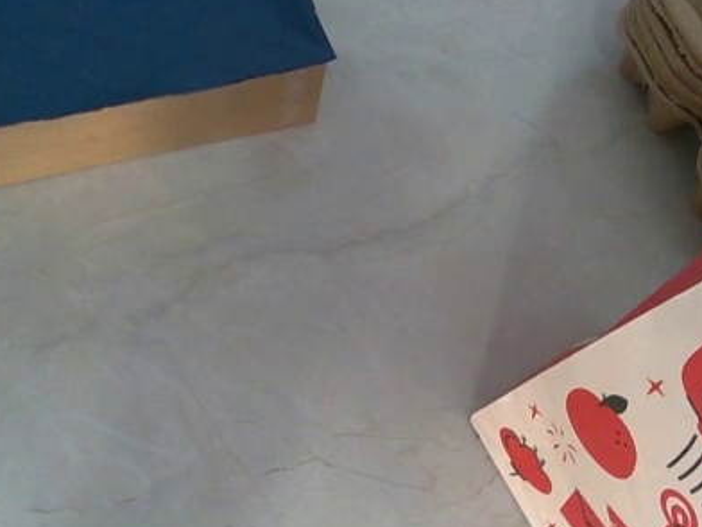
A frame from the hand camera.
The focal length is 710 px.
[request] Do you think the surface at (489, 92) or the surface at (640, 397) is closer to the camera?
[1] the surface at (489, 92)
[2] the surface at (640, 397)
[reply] [2]
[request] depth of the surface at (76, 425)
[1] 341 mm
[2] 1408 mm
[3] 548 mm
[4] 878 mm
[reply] [1]
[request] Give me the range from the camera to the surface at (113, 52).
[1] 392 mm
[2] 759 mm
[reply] [1]
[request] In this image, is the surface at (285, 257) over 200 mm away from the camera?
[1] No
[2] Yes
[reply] [2]
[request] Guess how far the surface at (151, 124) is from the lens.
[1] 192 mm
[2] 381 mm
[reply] [2]
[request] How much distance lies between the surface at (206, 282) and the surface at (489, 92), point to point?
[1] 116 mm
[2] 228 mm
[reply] [2]
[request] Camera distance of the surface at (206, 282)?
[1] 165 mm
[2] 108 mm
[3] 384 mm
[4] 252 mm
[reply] [3]
